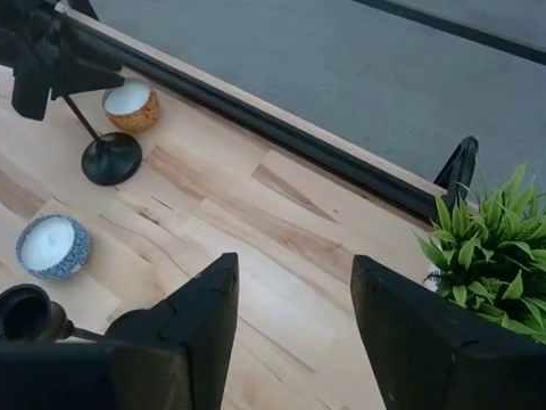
Q1. Are my finger tips less than 9 in off from the small green plant at (512, 256)?
A: No
B: Yes
A1. B: Yes

